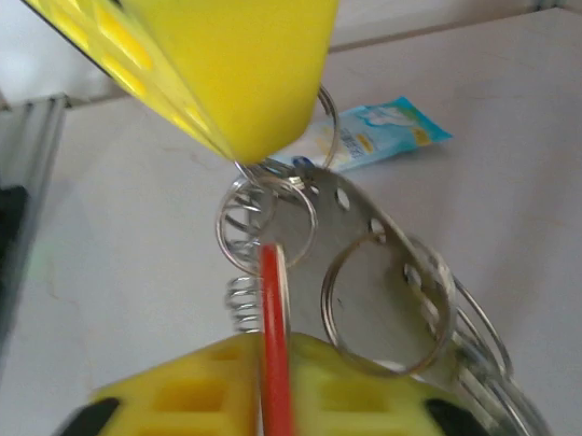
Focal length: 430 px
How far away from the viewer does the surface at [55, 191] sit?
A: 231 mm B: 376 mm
B
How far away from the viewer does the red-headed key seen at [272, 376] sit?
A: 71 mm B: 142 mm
A
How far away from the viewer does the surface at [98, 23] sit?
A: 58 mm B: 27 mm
A
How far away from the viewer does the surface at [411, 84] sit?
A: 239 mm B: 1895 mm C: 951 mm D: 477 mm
D
